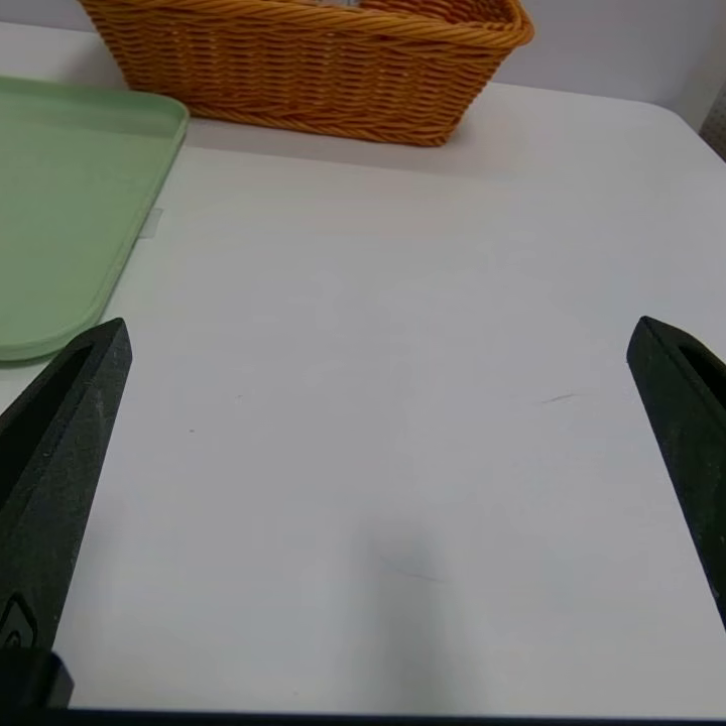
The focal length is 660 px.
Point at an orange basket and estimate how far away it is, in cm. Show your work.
Pixel: (316, 71)
Endpoints: (122, 73), (494, 73)
Apparent size = 494 - 122 = 372 px
Actual size ≈ 24.5 cm
Distance from the camera = focal length × actual size / apparent size = 660 × 24.5 / 372 = 43.5 cm
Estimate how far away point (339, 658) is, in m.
0.187
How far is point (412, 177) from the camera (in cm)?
42.2
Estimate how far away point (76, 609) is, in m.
0.190
